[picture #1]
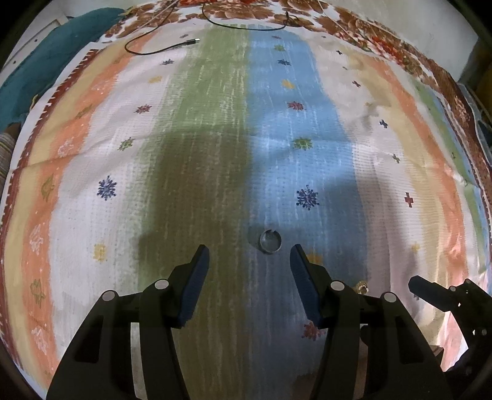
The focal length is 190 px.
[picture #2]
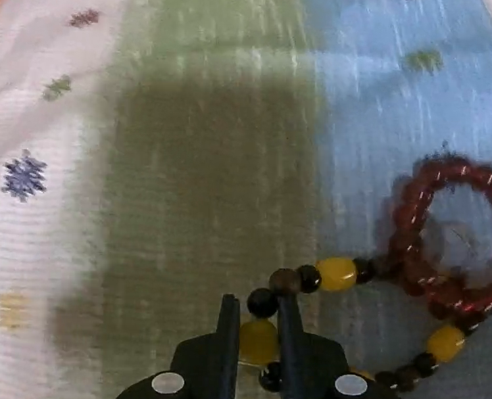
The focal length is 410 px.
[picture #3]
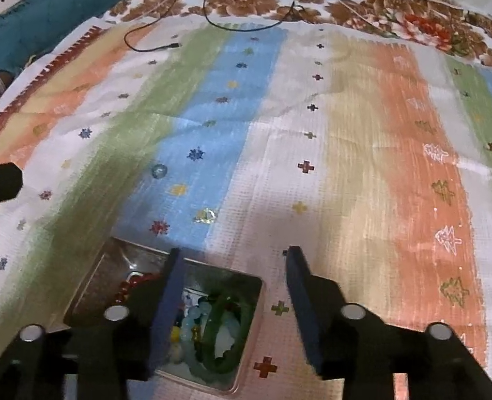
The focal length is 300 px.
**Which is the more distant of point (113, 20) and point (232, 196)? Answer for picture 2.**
point (113, 20)

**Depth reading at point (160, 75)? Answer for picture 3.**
about 20.0 in

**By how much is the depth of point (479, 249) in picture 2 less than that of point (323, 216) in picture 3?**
6.6 in

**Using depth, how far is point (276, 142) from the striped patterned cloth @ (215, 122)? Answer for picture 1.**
about 2.7 in

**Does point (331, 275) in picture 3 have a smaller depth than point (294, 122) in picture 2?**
no

